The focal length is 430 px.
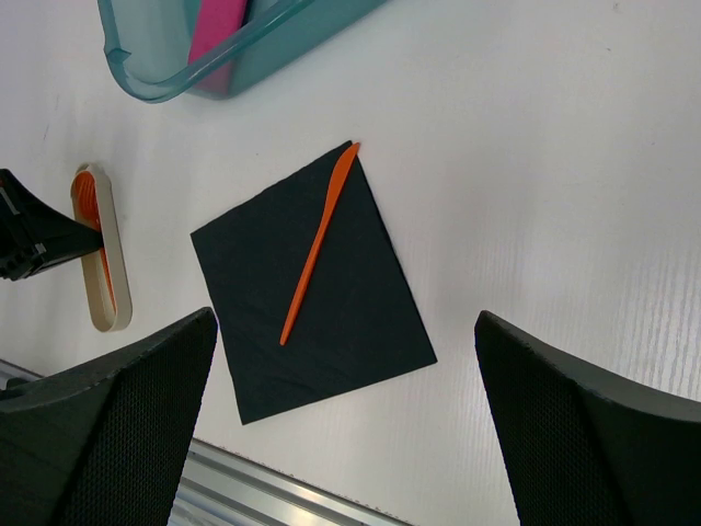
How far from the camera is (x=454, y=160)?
326mm

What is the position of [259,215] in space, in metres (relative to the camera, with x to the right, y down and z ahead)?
(-0.088, -0.045, 0.406)

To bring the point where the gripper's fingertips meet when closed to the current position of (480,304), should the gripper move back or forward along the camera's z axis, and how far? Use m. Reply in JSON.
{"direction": "forward", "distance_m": 0.165}

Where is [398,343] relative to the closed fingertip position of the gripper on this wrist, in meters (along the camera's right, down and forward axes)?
(0.039, 0.046, 0.191)

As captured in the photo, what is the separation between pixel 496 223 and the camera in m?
0.311

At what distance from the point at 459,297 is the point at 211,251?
250mm

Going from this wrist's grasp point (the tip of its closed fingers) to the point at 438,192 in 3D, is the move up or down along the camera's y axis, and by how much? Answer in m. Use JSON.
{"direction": "up", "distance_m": 0.072}

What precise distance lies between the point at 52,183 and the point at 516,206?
578 mm

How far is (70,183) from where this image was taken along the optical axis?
0.543 m

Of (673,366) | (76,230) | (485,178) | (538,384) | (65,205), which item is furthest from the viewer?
(65,205)

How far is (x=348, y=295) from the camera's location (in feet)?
1.183

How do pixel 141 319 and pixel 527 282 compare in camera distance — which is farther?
pixel 141 319

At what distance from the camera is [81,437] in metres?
0.076

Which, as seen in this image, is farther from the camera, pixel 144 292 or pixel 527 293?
pixel 144 292

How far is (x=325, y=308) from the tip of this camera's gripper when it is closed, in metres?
0.223

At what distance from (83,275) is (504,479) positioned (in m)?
0.480

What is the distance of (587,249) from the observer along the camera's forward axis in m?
0.285

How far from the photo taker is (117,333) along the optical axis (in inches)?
19.44

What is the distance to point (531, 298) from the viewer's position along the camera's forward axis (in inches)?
11.77

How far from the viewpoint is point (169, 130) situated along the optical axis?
46.5cm

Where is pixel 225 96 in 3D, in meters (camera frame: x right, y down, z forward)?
(-0.127, -0.165, 0.426)

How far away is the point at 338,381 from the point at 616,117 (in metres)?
0.282

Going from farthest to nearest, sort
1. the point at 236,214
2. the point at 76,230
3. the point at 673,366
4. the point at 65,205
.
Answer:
1. the point at 65,205
2. the point at 76,230
3. the point at 236,214
4. the point at 673,366

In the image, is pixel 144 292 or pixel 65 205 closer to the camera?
pixel 144 292

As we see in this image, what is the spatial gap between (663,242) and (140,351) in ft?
0.977

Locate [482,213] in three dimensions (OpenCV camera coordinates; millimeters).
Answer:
(96, -36, 316)

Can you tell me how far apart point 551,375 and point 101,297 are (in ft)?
1.696
